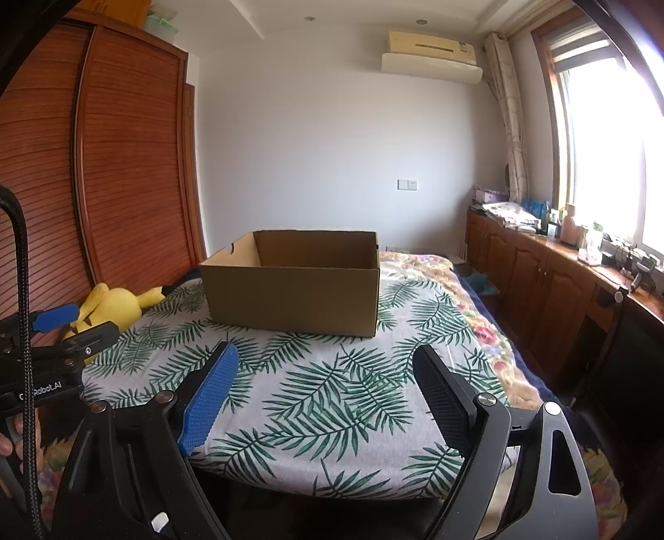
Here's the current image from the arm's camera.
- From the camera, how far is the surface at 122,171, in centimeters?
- The camera is 75.3 cm from the surface at 122,171.
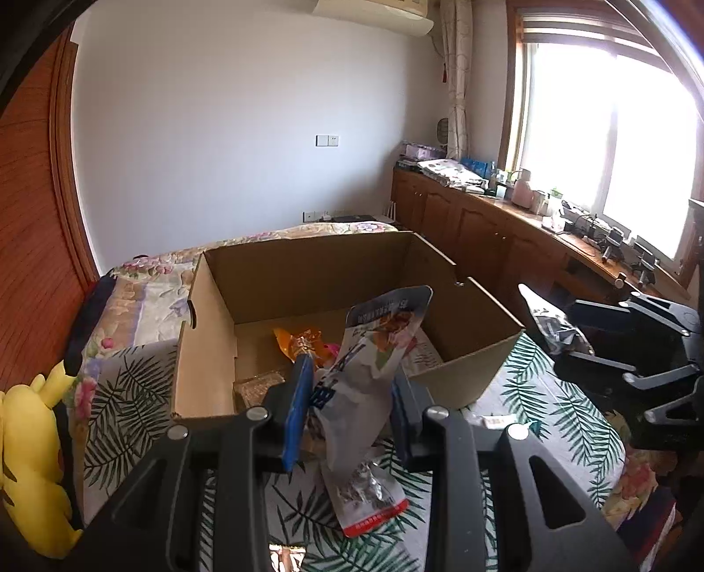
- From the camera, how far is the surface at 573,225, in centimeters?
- The camera is 107.6 cm from the surface at 573,225.
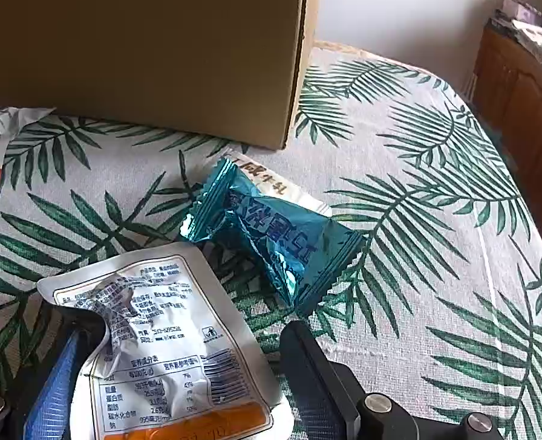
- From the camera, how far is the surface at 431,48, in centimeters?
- The camera is 178.9 cm from the surface at 431,48.
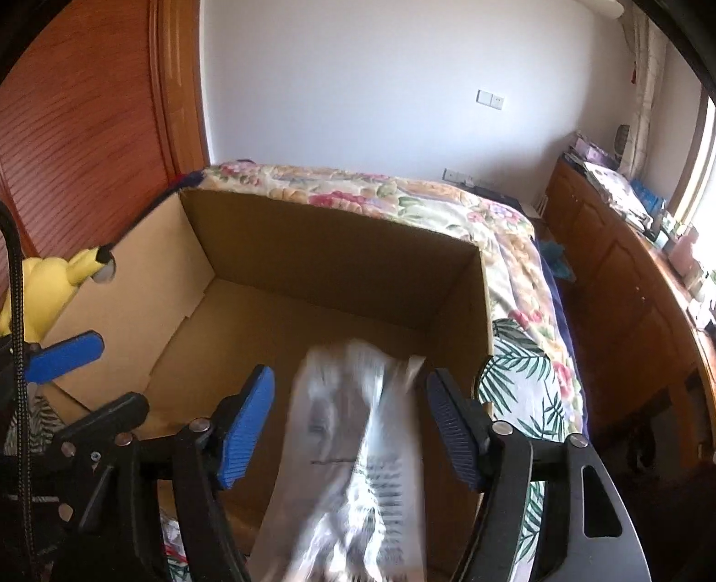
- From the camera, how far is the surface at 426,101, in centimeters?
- The camera is 139.8 cm from the surface at 426,101.
